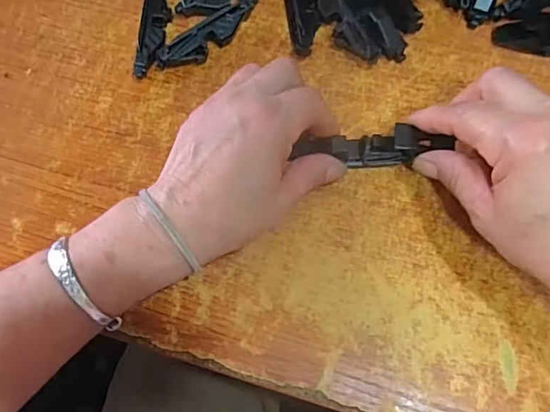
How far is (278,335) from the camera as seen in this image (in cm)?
29.8

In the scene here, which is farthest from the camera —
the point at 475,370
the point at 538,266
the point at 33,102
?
the point at 33,102

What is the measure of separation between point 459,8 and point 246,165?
0.744 ft

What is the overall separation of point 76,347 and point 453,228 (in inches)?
9.29

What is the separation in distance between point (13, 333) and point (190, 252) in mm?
94

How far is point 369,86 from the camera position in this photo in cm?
36.0

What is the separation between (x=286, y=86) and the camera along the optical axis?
0.296 m

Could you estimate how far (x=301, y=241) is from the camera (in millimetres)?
318

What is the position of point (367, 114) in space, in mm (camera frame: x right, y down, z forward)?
(64, -63, 352)

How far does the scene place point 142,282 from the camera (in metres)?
0.252

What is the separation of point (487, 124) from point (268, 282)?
15.0 centimetres

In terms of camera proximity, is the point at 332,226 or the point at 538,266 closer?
the point at 538,266

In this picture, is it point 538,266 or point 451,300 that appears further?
point 451,300

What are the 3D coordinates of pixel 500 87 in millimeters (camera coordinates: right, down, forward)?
(121, -64, 280)

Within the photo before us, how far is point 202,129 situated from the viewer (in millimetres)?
275

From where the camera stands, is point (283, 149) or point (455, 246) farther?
point (455, 246)

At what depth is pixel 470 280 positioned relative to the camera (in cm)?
31.2

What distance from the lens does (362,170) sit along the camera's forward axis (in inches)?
13.28

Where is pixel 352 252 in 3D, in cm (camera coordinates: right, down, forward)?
(4.8, 2.9, 31.6)

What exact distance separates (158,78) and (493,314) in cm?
27.0

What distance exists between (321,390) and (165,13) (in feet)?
0.927

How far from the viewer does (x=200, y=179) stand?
26.2cm

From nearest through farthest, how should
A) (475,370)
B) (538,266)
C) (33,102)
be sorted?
(538,266) < (475,370) < (33,102)
